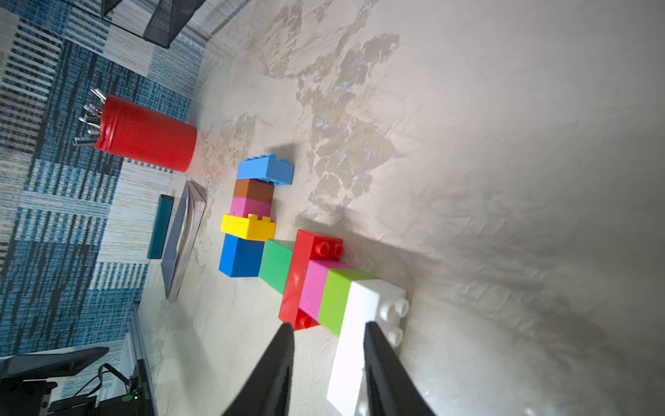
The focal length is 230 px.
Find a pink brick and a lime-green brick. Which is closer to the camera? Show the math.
Pink brick: pixel (243, 207), depth ≈ 24.5 cm
Lime-green brick: pixel (340, 278), depth ≈ 14.1 cm
Compare the depths: 14.1 < 24.5
Answer: lime-green brick
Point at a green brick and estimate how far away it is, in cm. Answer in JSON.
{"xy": [278, 250], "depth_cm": 19.2}
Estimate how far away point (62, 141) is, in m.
0.53
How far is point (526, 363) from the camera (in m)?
0.10
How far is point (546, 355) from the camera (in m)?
0.10
